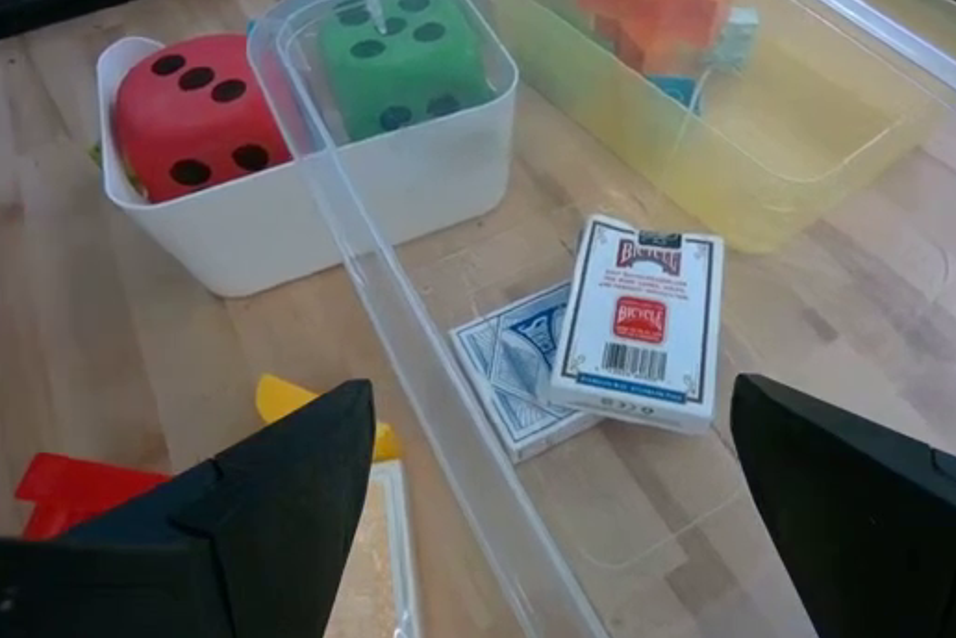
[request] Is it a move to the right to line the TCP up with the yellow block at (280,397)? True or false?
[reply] False
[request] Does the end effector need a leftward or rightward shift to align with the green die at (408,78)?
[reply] Left
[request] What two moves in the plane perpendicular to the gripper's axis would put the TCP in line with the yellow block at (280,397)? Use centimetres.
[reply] Left 10.9 centimetres, then down 6.9 centimetres
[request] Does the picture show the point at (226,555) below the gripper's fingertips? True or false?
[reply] True
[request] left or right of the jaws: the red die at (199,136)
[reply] Left
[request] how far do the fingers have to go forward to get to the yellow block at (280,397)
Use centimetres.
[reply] Approximately 13.1 centimetres
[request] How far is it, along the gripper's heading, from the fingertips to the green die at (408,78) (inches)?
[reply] Approximately 8.9 inches
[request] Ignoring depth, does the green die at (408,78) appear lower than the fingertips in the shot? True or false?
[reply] False
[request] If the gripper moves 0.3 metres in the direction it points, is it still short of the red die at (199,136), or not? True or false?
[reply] False
